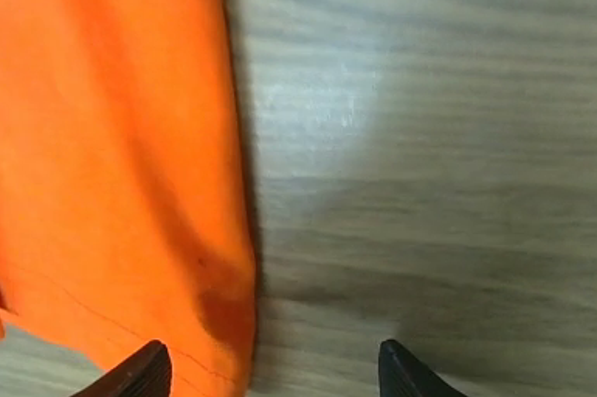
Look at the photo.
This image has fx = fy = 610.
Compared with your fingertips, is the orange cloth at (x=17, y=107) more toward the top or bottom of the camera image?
top
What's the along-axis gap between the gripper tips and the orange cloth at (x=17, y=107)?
5.5 centimeters
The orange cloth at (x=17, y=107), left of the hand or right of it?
left
